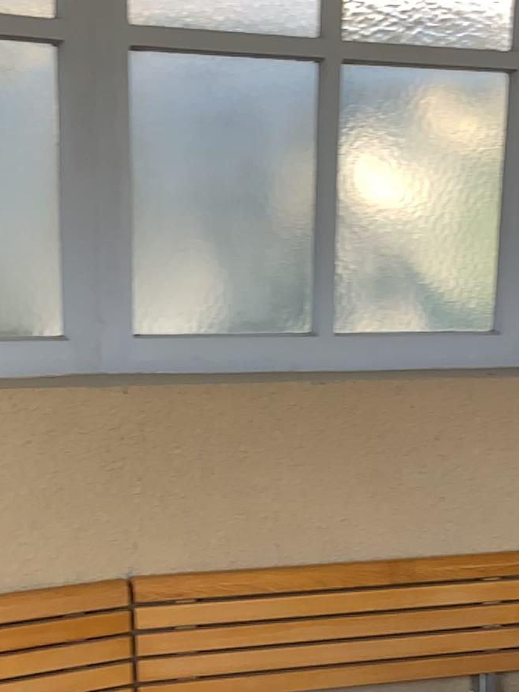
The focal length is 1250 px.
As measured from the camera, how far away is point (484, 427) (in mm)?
3148

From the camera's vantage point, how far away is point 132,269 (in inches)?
118

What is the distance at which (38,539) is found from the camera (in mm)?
2823

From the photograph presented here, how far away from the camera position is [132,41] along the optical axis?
9.64 ft

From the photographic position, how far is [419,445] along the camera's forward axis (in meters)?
3.11

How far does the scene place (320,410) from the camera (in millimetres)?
3028

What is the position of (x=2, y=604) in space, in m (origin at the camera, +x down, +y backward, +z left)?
(0.57, -2.73, 0.56)

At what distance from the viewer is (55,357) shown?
9.47ft

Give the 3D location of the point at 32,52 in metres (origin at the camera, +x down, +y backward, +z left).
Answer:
(-0.65, -2.89, 0.50)

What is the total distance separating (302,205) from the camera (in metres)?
3.13

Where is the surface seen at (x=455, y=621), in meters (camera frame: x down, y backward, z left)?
(0.69, -3.10, -0.49)

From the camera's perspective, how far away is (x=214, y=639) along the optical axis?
291 centimetres

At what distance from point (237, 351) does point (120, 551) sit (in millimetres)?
550
